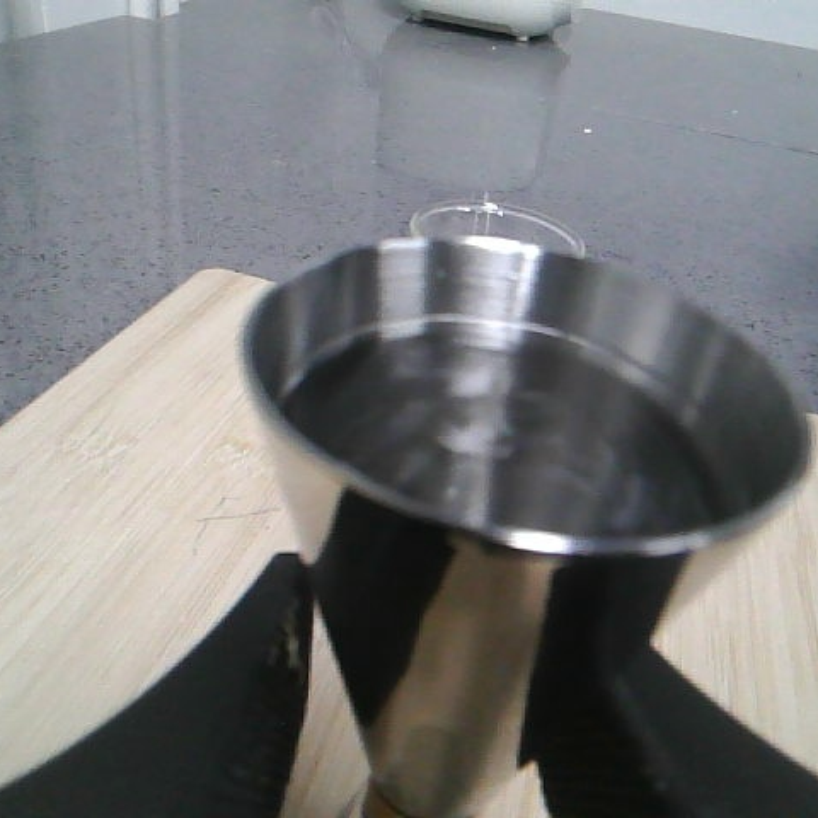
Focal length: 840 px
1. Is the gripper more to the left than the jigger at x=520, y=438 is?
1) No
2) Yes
2
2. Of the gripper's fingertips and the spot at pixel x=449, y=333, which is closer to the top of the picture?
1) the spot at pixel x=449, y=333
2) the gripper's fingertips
1
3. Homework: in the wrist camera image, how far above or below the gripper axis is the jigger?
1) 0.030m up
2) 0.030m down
1
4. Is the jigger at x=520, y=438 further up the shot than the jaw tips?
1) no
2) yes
2
